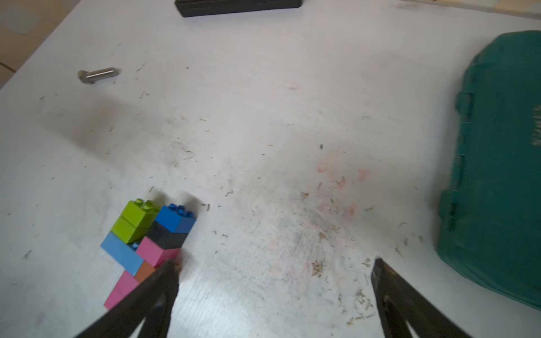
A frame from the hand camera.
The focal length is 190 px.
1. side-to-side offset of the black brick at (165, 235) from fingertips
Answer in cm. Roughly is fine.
left 13 cm
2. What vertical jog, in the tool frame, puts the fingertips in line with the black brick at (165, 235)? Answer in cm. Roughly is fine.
down 8 cm
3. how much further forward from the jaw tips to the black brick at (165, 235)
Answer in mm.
roughly 102 mm
